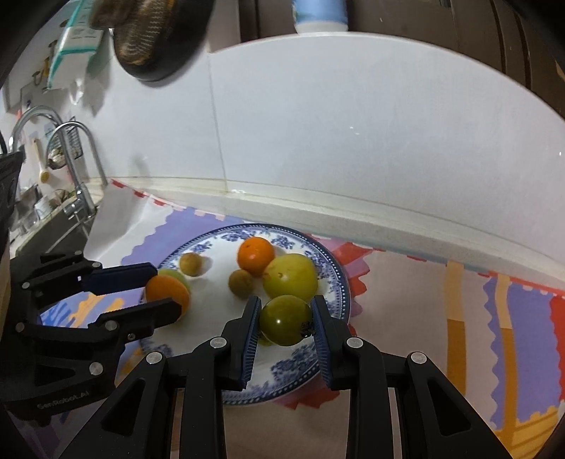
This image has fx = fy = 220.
Input: Find the distance between the blue-and-white plate at (335, 279) and the big yellow-green fruit at (290, 277).
a: 2.2 inches
b: 1.3 inches
Output: a: 2.2 inches
Input: Guess how far the blue-and-white plate at (335, 279) is from the lens.
a: 8.2 inches
b: 5.0 inches
Output: a: 8.2 inches
Input: Work out how far the small green fruit at (286, 320) is from the camera's viewpoint.
a: 4.5 inches
b: 14.0 inches
c: 7.9 inches
Output: a: 4.5 inches
